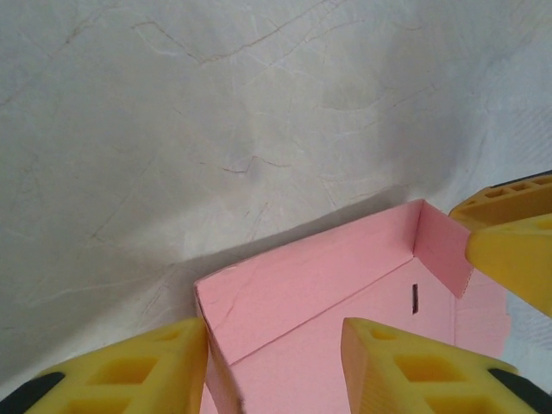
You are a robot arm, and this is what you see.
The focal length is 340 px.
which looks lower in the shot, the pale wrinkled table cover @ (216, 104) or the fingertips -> the fingertips
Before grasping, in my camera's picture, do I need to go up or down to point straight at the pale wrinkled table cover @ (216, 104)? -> up
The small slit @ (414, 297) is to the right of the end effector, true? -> yes
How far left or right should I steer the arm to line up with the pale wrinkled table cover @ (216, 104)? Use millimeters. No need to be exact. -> left: 20 mm
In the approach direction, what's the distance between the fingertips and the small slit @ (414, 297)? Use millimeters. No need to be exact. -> approx. 97 mm
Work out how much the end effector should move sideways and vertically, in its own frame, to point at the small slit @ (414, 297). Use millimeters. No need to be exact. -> right: 89 mm, down: 71 mm
